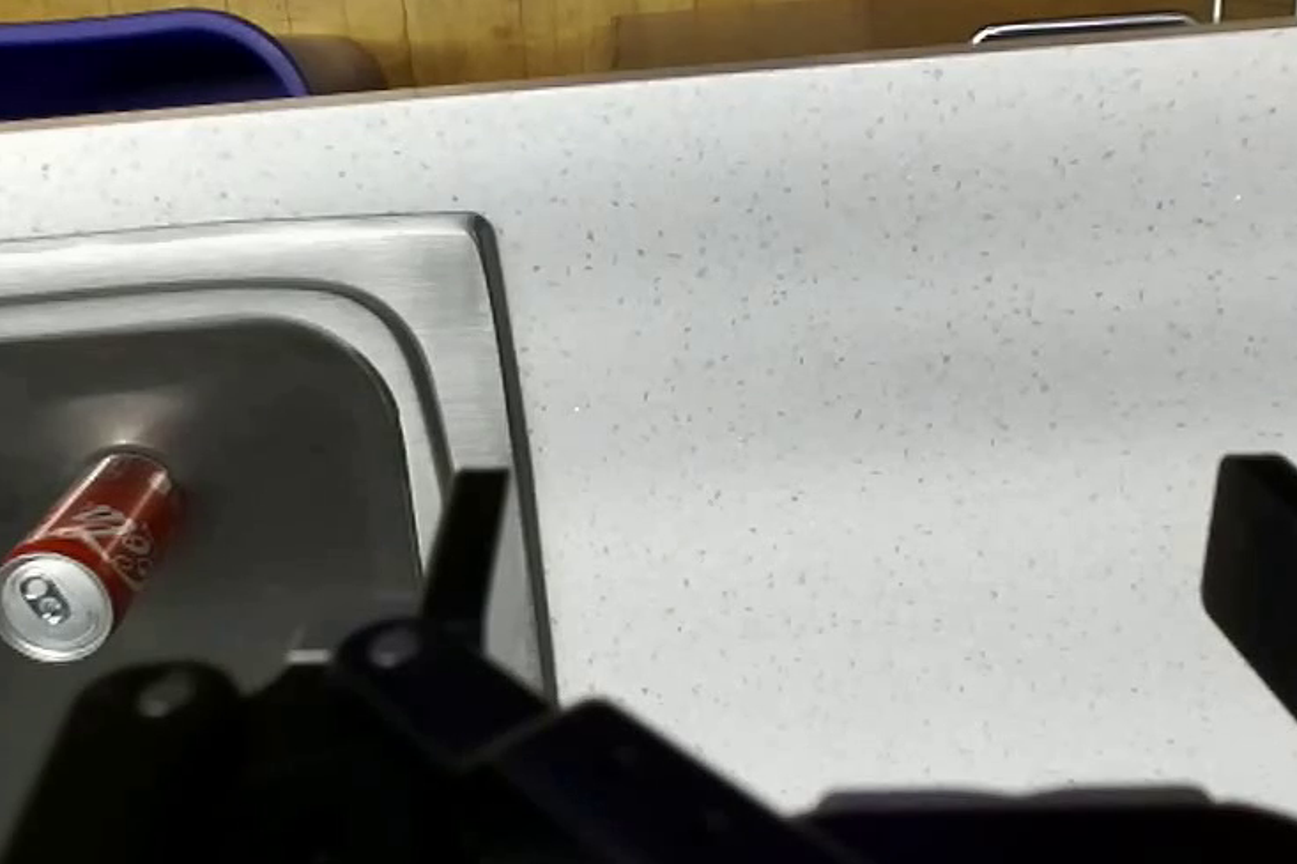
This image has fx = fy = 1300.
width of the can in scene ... 5.2 centimetres
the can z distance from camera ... 57.2 centimetres
